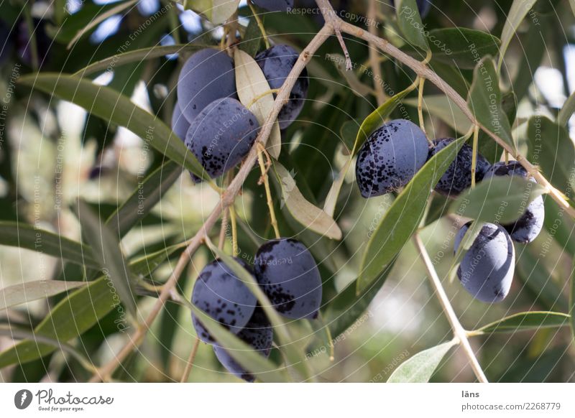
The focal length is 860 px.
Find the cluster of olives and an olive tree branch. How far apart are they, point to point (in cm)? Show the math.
Cluster of olives: at (492, 240), depth: about 22.8 cm
Olive tree branch: at (221, 205), depth: about 22.7 cm
Difference in the image plane: about 7.2 cm
Depth difference = 22.8 - 22.7 = 0.1 cm
Straight-line distance = sqrt(difference in the image plane^2 + depth difference^2) = sqrt(7.2^2 + 0.1^2) = 7.2 cm
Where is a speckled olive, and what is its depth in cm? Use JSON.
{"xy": [222, 299], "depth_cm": 22.3}
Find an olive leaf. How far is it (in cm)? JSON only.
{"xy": [256, 95], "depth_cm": 23.9}
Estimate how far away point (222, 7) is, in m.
0.230
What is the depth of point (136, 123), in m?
0.225
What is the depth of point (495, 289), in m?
0.237
